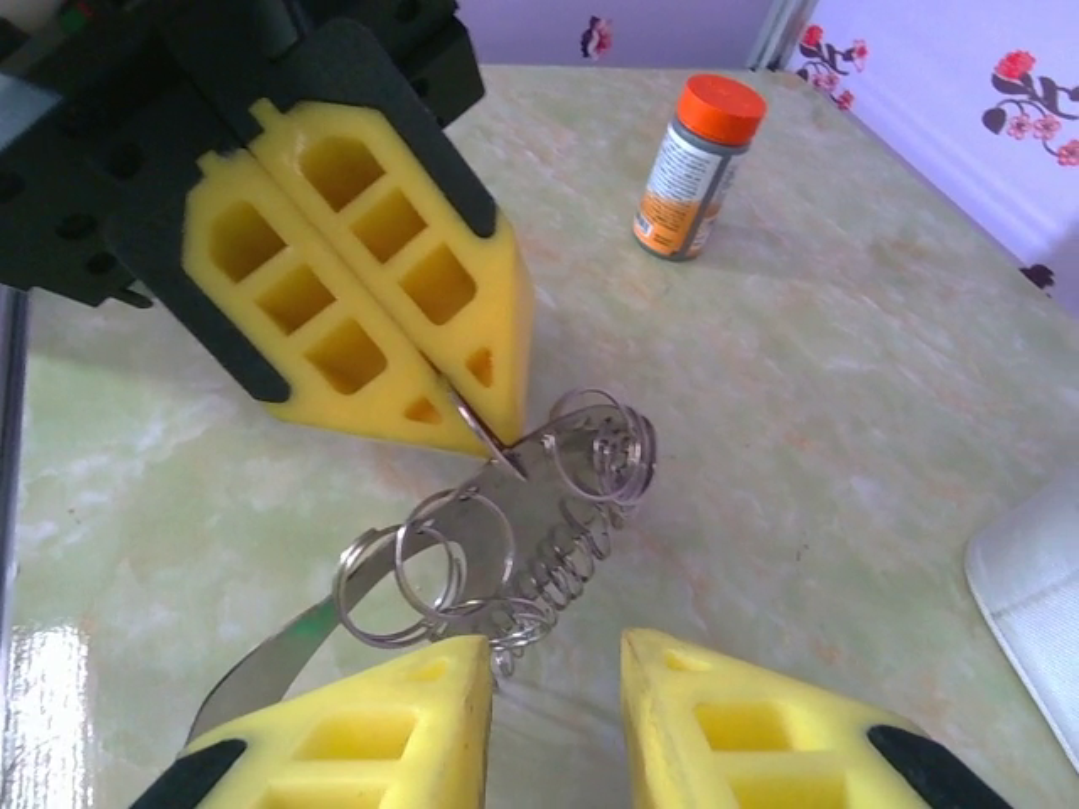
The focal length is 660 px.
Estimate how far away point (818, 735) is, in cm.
6.3
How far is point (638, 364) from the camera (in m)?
0.389
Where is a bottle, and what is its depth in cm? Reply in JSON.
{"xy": [717, 118], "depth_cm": 38.0}
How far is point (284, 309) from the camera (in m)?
0.108
